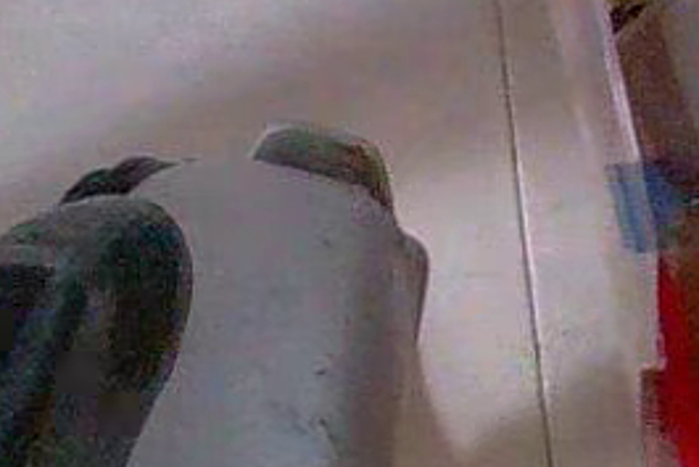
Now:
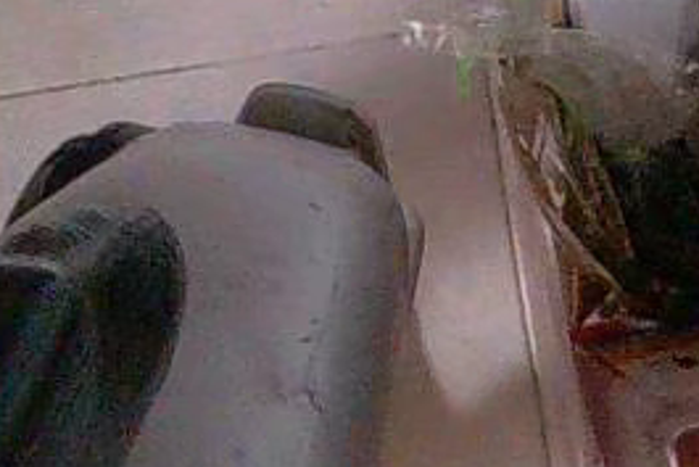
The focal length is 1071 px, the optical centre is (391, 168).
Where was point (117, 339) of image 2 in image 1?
on the gripper
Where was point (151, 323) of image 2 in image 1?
on the gripper
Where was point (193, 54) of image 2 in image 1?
out of view
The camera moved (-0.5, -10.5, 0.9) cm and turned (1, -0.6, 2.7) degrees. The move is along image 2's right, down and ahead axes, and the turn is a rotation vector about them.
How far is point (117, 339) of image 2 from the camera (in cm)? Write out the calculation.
In image 1: it moves with the camera, so can't triangulate
Depth by eye ≈ 8.7 cm
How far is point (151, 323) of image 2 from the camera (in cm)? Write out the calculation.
In image 1: it moves with the camera, so can't triangulate
Depth by eye ≈ 9.5 cm
